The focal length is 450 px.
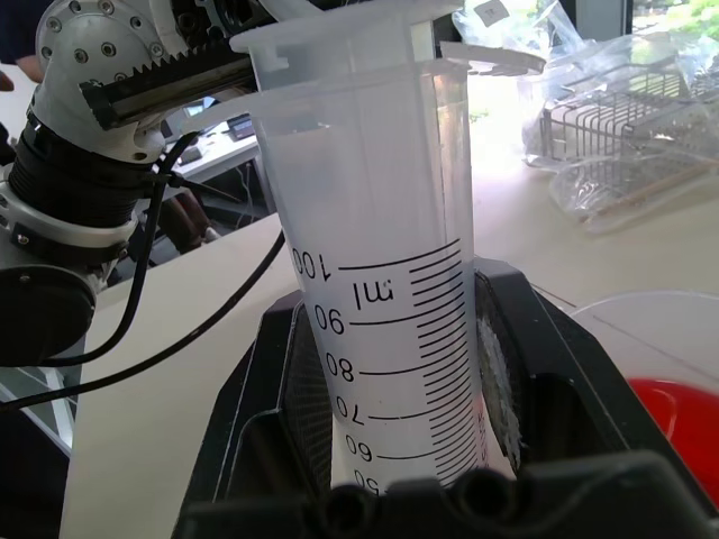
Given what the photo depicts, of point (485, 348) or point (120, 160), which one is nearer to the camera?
point (485, 348)

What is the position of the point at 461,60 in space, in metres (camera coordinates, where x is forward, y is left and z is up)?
(0.067, -0.016, 0.032)

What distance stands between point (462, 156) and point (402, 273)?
21 mm

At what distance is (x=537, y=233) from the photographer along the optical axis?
0.439 meters

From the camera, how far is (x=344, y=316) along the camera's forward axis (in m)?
0.075

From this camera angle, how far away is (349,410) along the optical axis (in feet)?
0.279

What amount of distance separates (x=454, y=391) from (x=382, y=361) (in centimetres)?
1.7

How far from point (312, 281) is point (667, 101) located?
472 mm

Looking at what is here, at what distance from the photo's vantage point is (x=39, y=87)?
187mm

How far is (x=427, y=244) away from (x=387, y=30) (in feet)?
0.105

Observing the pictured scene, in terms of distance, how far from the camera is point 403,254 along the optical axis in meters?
0.070

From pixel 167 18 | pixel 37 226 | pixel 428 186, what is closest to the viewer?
pixel 428 186

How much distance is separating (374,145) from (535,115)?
50.3cm

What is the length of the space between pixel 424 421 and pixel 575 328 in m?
0.033

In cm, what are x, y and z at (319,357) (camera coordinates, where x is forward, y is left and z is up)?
(8.5, 0.6, -1.7)

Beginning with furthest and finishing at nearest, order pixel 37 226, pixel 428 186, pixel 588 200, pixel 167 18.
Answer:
pixel 588 200 > pixel 37 226 > pixel 167 18 > pixel 428 186

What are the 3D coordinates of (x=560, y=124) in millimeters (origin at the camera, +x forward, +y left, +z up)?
(454, -213, 150)

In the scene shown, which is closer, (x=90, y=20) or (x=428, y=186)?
(x=428, y=186)

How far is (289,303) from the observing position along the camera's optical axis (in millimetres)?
83

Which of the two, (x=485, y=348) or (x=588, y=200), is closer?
(x=485, y=348)

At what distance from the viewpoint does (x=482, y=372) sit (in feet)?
0.282

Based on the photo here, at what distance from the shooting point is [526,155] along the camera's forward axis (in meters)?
0.497

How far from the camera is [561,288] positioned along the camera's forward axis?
1.183 feet
